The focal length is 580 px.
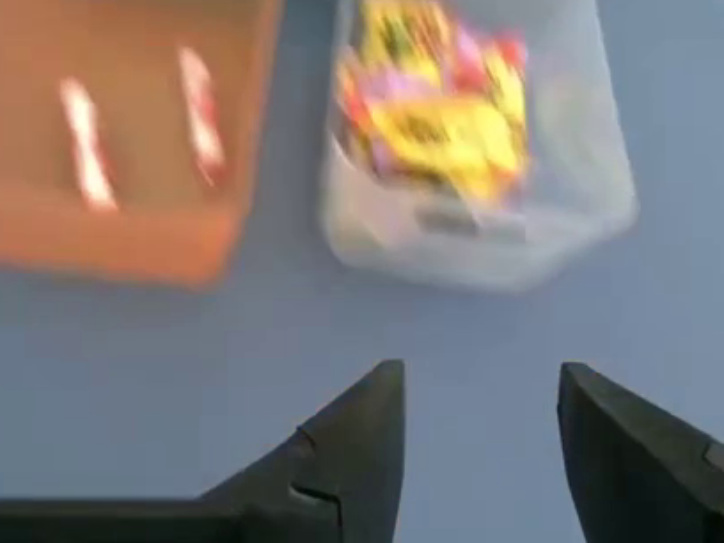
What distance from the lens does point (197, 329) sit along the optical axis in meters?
0.267

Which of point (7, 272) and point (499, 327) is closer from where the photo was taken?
point (7, 272)

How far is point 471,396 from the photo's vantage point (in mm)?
278

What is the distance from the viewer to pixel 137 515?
3.6 centimetres

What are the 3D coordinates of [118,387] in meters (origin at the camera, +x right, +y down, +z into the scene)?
(-0.099, 0.048, 0.249)

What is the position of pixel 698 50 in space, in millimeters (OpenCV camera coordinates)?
(281, -185, 450)

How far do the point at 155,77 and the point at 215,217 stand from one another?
143 millimetres

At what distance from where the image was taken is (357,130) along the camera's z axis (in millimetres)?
288

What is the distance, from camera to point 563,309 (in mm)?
311

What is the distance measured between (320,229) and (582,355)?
156 millimetres

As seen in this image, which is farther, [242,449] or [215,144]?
[215,144]

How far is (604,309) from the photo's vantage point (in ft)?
1.040

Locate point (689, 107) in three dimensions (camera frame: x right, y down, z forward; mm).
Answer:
(252, -127, 415)

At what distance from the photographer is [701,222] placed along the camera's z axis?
0.365 meters

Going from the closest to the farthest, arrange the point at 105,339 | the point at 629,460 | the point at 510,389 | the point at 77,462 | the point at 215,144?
the point at 629,460, the point at 77,462, the point at 105,339, the point at 510,389, the point at 215,144

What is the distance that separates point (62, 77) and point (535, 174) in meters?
0.260

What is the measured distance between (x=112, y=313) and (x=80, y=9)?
0.171 m

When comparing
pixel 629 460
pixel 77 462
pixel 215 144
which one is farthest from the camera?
pixel 215 144

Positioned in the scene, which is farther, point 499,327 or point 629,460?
point 499,327

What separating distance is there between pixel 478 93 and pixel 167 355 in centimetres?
22.3

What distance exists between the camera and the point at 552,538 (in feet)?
0.834

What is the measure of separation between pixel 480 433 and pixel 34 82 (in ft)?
0.906

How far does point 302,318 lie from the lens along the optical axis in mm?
279
